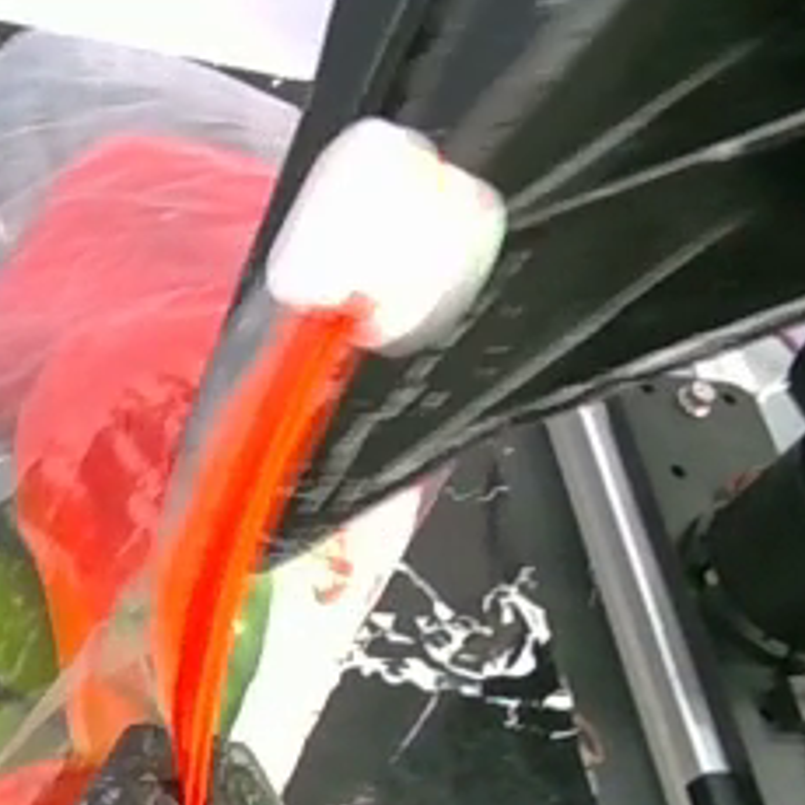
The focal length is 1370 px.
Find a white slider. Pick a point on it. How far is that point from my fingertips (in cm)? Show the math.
Where the fingertips would meet: at (201, 774), depth ≈ 14.9 cm
White slider: at (397, 232), depth ≈ 11.1 cm
Forward = object depth - fingertip depth = 11.1 - 14.9 = -3.8 cm
Right of the fingertips ≈ 1.6 cm
Down from the fingertips ≈ -4.9 cm
Total distance = √(forward² + right² + down²) = √((-3.8)² + 1.6² + (-4.9)²) = 6.4 cm
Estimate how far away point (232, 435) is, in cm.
12.6
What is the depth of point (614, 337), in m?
0.143
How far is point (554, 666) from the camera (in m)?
0.448
